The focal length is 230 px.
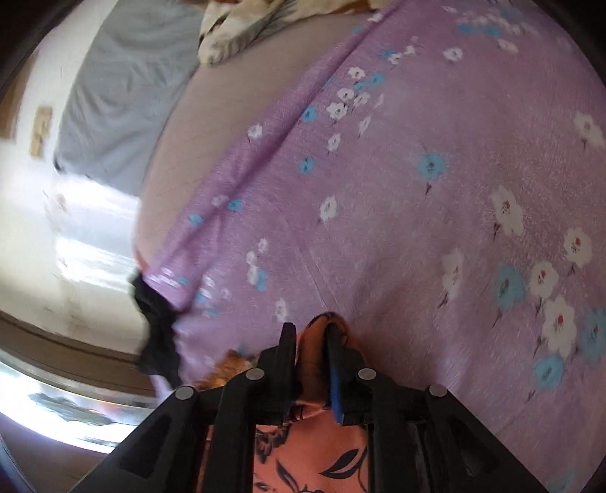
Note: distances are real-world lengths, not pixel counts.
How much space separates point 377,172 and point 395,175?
0.054ft

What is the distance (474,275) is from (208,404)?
123 millimetres

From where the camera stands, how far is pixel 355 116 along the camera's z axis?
7.07 inches

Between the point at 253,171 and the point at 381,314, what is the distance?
254mm

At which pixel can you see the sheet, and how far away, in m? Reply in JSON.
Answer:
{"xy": [416, 209], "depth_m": 0.118}

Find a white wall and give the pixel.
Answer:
(76,227)

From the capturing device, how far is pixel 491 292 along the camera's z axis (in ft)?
0.256

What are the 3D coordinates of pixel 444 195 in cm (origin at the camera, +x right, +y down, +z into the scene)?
(7.3, -3.9, 10.4)

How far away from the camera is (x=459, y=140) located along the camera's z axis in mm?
97

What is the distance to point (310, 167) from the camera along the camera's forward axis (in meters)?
0.218

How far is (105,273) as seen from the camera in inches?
28.82

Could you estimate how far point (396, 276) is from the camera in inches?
4.77

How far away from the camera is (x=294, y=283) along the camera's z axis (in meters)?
0.194

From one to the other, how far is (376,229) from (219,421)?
0.424 feet

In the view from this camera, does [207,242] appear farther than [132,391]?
No

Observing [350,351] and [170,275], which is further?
[170,275]

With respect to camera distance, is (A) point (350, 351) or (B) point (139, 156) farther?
(B) point (139, 156)

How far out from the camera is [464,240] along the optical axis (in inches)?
3.66

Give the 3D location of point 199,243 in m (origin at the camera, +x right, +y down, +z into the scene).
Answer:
(-0.188, -0.043, 0.375)
